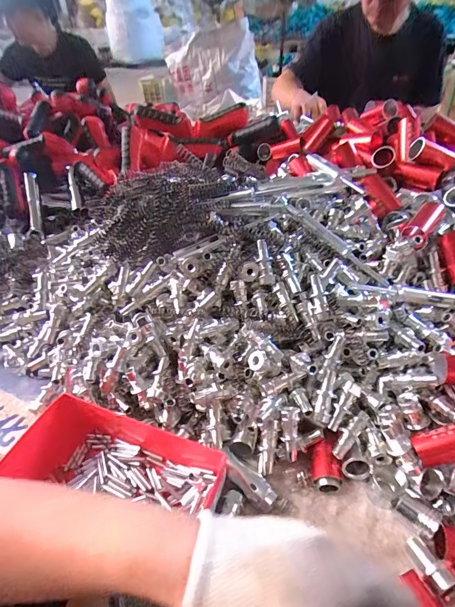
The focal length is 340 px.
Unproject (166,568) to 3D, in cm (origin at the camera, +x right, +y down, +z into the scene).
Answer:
(-3.0, 13.1, 17.0)

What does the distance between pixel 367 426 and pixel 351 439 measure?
22mm

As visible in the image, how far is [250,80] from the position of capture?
1.406 m

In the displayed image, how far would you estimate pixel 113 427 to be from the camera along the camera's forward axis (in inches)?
15.37

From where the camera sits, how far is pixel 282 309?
0.386 metres

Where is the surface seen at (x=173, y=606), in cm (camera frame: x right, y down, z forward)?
(-2.6, 14.4, 16.4)

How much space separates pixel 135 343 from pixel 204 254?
0.440 ft

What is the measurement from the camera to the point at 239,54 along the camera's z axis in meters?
1.329

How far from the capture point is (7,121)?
2.751 ft

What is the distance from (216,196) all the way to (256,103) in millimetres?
984

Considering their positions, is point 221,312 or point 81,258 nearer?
point 221,312

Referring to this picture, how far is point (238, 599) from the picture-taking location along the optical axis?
0.529 feet

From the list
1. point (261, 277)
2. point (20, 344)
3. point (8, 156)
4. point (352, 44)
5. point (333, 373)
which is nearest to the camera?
point (333, 373)

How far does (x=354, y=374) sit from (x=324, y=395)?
0.055 metres

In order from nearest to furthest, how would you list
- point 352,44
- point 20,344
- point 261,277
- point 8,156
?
point 261,277 < point 20,344 < point 8,156 < point 352,44

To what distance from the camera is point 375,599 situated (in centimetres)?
17.2

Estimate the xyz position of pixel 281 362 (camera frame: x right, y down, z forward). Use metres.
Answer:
(0.060, 0.065, 0.381)

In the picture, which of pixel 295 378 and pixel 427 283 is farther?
pixel 427 283

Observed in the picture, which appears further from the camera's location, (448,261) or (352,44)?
(352,44)

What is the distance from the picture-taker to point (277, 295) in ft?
1.286

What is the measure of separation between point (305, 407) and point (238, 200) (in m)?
0.263

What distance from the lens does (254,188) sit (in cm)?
44.8

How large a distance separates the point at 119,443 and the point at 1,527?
0.190 metres
